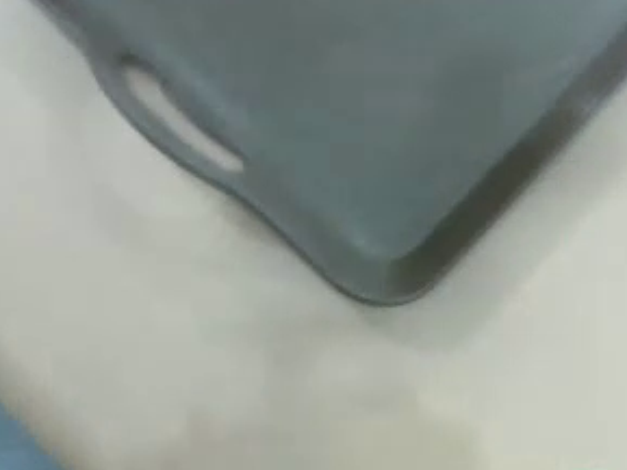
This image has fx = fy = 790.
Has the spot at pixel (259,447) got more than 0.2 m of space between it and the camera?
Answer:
yes
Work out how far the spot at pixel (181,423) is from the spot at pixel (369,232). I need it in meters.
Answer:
0.129 m
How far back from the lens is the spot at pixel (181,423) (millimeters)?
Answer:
365 mm
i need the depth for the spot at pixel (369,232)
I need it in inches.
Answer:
14.8 in
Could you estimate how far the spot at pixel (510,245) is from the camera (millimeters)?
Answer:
379 mm
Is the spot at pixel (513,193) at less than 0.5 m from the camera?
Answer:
yes
